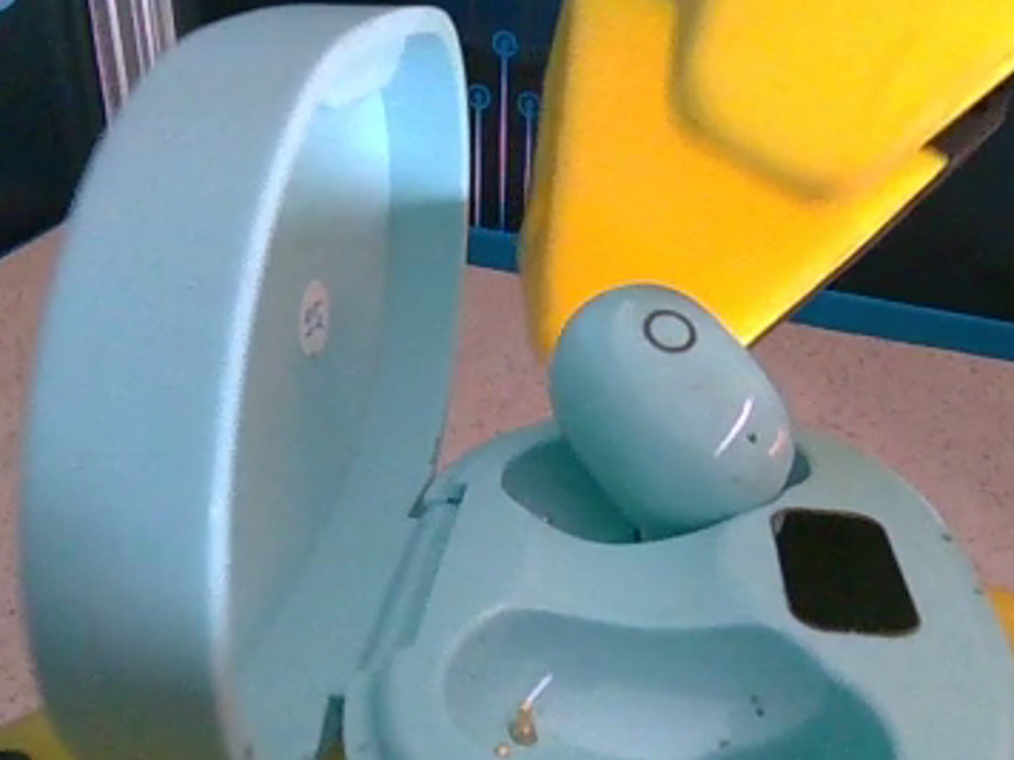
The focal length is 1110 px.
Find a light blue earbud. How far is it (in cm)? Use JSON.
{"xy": [670, 414], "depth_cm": 8.3}
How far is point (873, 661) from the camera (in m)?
0.07
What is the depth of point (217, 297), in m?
0.06
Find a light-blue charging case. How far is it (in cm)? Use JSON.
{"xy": [761, 715], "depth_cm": 7.0}
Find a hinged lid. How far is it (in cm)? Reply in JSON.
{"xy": [192, 513], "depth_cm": 5.5}
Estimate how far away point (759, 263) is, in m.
0.13
